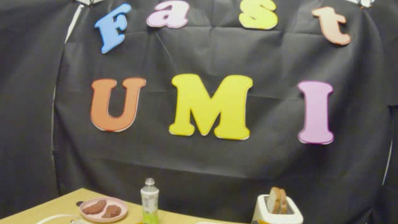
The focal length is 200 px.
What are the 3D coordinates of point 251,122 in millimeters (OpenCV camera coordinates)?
(214, 45, 809)

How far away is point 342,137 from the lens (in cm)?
72.4

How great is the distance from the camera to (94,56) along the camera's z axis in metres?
0.979

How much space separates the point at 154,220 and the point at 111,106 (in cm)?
63.1

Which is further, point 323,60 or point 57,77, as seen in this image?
point 57,77

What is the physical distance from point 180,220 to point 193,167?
0.849ft

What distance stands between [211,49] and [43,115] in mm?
943

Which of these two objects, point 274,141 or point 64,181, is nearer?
point 274,141

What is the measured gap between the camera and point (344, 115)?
73.3 centimetres

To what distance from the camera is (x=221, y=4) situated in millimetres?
886

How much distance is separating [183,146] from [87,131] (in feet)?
1.716

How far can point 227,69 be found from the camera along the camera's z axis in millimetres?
849

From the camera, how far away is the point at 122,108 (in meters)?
0.916

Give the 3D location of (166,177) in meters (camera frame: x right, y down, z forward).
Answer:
(-0.145, 0.324, 0.840)

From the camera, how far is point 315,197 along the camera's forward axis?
28.06 inches

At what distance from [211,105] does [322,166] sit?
563 mm

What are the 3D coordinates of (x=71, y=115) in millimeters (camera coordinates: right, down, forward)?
(-674, -13, 933)

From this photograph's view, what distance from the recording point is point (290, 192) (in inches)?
29.17

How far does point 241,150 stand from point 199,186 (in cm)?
25.0

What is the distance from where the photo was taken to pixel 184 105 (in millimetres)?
864
